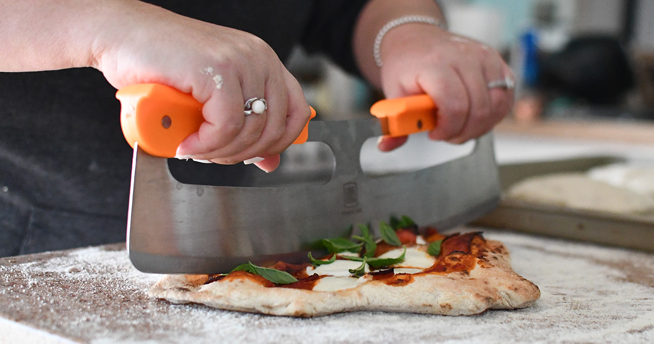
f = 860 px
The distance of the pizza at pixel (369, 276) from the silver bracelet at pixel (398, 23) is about 33.6 centimetres.
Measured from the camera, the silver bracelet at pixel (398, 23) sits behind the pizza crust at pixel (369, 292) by 27.4 centimetres.
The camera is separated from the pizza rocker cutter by 66.3 centimetres.
